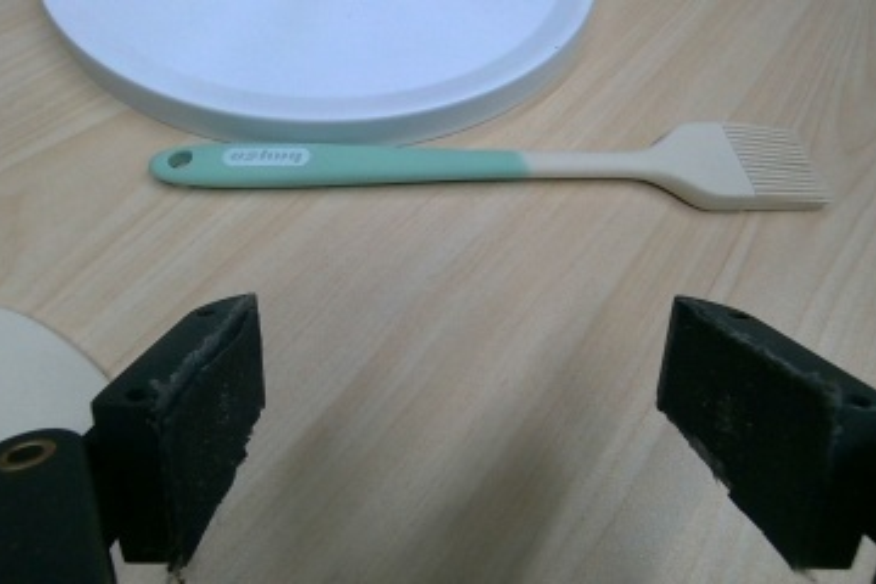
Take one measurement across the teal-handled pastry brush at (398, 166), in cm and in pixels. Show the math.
Physical span ≈ 20.3 cm
Edges: (149, 166), (811, 166)
Span in the image = 811 − 149 = 662 px
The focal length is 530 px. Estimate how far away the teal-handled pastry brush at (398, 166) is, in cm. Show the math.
Distance = focal length × physical span / span in the image = 530 × 20.3 / 662 = 16.3 cm
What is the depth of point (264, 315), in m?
0.14
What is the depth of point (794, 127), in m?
0.18
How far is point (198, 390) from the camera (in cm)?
7.2
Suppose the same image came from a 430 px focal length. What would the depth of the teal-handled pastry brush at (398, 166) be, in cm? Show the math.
Distance = focal length × physical span / span in the image = 430 × 20.3 / 662 = 13.2 cm
